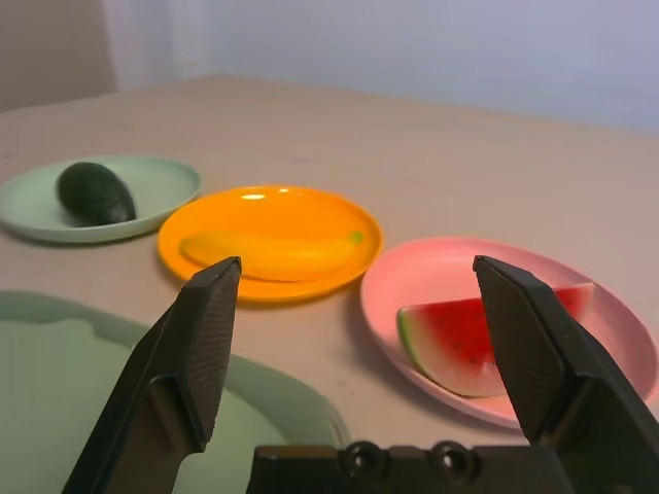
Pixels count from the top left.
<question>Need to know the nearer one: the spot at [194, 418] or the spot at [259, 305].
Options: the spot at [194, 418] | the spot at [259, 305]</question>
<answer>the spot at [194, 418]</answer>
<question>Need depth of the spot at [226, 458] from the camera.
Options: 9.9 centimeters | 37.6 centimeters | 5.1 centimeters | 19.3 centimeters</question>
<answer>19.3 centimeters</answer>
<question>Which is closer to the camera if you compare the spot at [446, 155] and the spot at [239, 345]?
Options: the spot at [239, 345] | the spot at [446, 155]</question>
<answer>the spot at [239, 345]</answer>
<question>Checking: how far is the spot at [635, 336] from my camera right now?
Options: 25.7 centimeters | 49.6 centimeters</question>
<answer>25.7 centimeters</answer>
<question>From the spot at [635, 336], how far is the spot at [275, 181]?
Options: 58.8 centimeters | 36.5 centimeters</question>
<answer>36.5 centimeters</answer>
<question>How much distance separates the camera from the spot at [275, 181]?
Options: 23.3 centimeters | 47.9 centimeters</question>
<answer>47.9 centimeters</answer>
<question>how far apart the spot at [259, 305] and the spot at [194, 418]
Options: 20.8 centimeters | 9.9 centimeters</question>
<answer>20.8 centimeters</answer>
